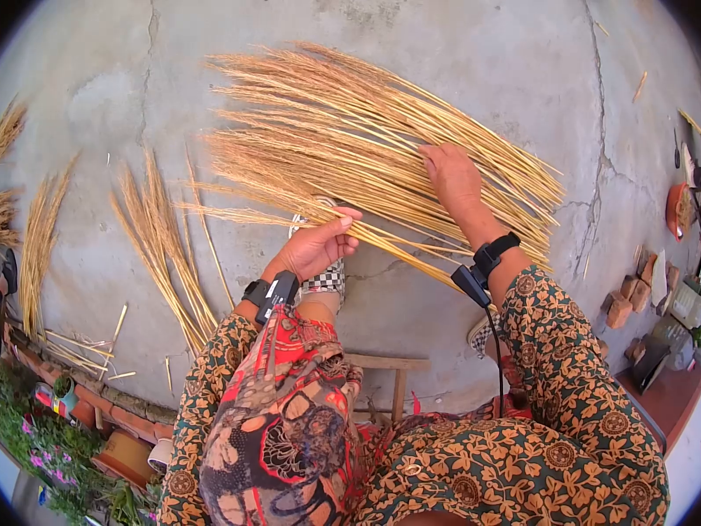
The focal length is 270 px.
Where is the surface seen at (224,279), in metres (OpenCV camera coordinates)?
(-0.257, 0.032, 0.509)

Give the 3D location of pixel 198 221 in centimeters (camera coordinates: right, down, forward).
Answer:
(-28.8, -8.1, 45.2)

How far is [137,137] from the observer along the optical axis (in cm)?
36.9

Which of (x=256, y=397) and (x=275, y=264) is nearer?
(x=256, y=397)

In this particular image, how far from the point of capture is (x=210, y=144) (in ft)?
1.286

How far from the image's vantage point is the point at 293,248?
37.7 cm

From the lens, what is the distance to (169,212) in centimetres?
43.6

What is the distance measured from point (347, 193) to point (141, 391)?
3.055ft

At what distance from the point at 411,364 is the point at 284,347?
457 mm

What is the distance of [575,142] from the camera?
434 mm

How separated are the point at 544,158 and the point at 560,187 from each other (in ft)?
0.272

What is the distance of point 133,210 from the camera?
411mm

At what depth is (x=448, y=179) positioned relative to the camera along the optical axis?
1.172 feet

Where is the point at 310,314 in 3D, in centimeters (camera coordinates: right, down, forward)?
(-5.5, 7.1, 36.7)

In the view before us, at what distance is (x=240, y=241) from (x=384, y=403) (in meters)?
0.582

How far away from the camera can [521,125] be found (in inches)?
16.59

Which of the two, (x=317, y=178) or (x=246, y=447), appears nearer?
(x=246, y=447)

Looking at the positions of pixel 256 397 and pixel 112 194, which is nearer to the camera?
pixel 256 397

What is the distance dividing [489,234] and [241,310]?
340mm

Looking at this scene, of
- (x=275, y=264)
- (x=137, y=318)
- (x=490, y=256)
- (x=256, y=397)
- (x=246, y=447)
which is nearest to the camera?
(x=246, y=447)

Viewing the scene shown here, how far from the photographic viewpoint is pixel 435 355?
2.052 feet

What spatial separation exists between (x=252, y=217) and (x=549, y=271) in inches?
26.79

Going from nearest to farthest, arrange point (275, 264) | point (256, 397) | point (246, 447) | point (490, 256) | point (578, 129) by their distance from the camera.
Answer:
point (246, 447) < point (256, 397) < point (490, 256) < point (275, 264) < point (578, 129)
